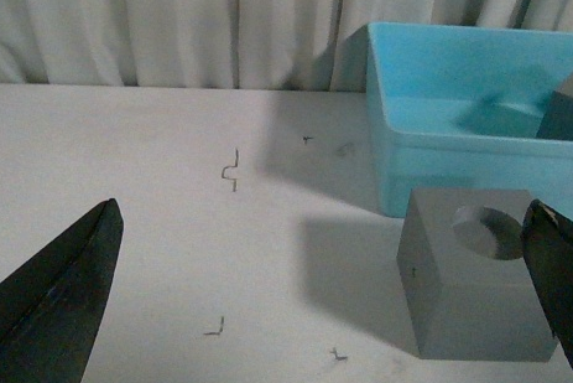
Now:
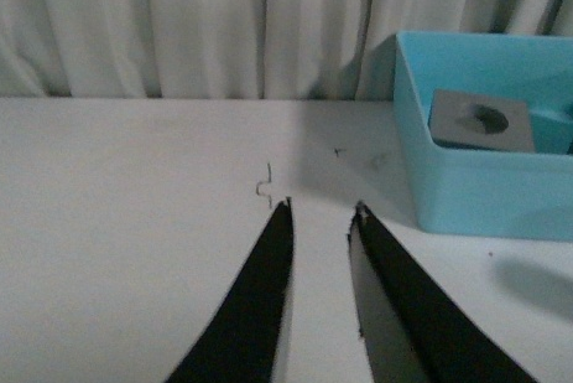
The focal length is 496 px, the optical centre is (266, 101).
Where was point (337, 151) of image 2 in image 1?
[306, 139]
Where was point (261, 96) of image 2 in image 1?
[236, 85]
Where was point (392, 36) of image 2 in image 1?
[364, 28]
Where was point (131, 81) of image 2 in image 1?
[108, 68]
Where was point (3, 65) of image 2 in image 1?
out of view
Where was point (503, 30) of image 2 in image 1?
[473, 25]
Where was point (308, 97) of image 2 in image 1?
[283, 87]
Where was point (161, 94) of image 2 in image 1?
[137, 82]
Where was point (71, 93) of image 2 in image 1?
[48, 80]
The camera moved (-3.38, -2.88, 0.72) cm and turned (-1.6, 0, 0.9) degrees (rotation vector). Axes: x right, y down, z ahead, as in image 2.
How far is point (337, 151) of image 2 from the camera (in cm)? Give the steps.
In image 1: (306, 139)
Lens distortion: small
Corrected for the turn = (306, 139) rotated by (1.6, 0, -0.9) degrees = (306, 124)
Parallax in x = 306 − 337 = -31 px
Pixels from centre = 306 − 266 = 40 px
Depth = (focal length × move right − pixels from centre × move ahead) ÷ parallax = (496 × (-3.38) − 40 × 0.72) ÷ (-31) = (-1676.48 − 28.8) ÷ (-31) = -1705.28 ÷ (-31) = 55.0 cm
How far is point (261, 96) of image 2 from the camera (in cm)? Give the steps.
In image 1: (236, 85)
Lens distortion: small
Corrected for the turn = (236, 85) rotated by (1.6, 0, -0.9) degrees = (236, 72)
Parallax in x = 236 − 261 = -25 px
Pixels from centre = 236 − 266 = -30 px
Depth = (focal length × move right − pixels from centre × move ahead) ÷ parallax = (496 × (-3.38) − (-30) × 0.72) ÷ (-25) = (-1676.48 − (-21.6)) ÷ (-25) = -1654.88 ÷ (-25) = 66.2 cm
